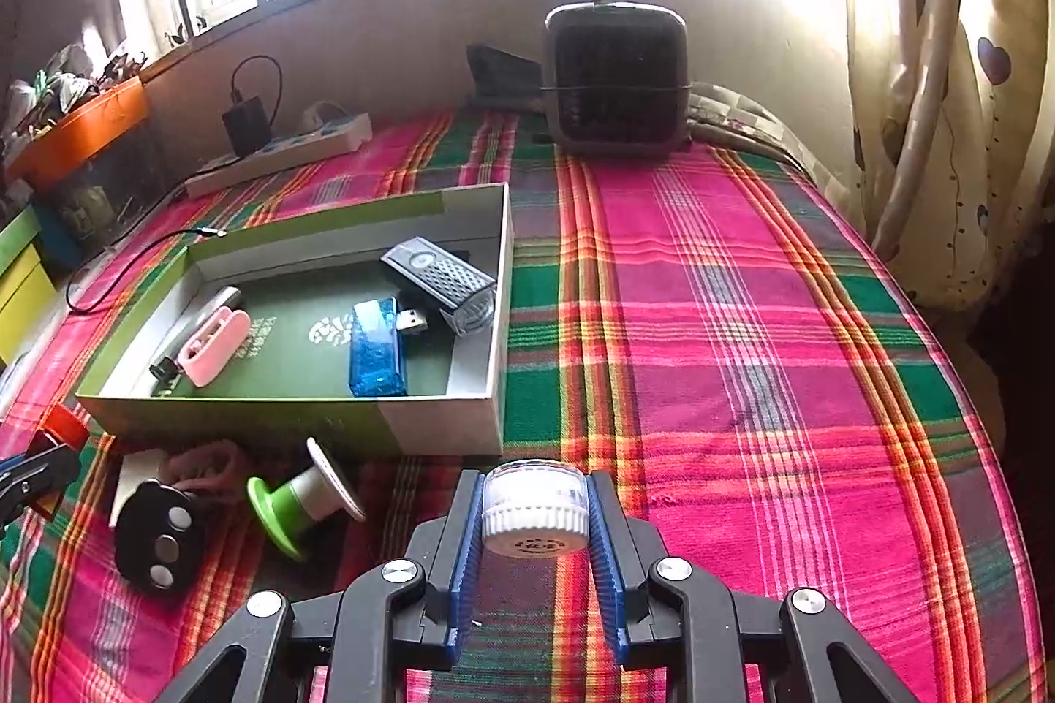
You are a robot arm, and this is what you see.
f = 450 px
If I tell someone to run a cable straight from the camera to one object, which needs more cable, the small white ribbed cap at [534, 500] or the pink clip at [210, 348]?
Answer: the pink clip
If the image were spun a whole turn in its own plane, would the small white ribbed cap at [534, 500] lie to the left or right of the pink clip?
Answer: right
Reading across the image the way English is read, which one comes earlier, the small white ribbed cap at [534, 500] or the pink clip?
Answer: the pink clip
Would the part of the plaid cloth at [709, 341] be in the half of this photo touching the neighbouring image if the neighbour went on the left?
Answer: no
